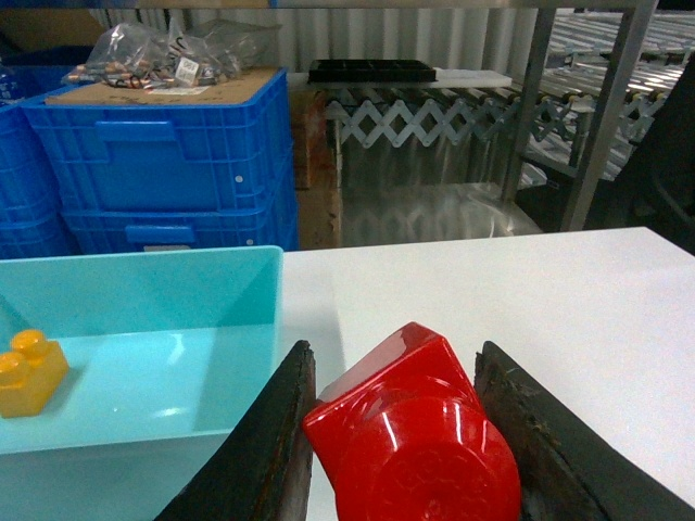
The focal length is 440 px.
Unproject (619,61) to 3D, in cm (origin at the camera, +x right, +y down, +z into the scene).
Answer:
(56.8, -45.0, 92.1)

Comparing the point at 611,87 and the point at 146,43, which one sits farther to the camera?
the point at 611,87

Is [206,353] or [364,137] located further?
[364,137]

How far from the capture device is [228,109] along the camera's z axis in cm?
59.6

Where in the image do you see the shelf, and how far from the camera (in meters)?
(528, 99), 1.298 meters

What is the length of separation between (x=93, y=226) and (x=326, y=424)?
0.734 m

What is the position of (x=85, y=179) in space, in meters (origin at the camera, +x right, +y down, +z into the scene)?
(-0.398, -0.138, 0.646)

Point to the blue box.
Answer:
(141, 256)

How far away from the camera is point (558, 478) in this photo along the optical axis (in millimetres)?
69

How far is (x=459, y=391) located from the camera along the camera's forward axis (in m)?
0.079

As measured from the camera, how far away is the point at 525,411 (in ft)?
0.253

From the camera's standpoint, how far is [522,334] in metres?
0.520

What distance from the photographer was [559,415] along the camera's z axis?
7.5cm

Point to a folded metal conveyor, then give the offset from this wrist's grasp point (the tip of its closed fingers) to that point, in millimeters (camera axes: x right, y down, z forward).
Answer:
(434, 115), offset (283, -583, 1454)

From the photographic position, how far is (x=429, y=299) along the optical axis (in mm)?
573

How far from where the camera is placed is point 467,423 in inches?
2.73

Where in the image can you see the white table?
(566, 294)

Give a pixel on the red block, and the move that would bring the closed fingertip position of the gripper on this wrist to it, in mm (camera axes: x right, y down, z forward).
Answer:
(418, 433), offset (1, 2, -33)

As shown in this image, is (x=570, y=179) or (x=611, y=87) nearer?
(x=611, y=87)

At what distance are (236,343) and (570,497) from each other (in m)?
0.447

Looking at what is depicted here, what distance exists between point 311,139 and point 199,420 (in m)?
0.847

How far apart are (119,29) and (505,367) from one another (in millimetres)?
922
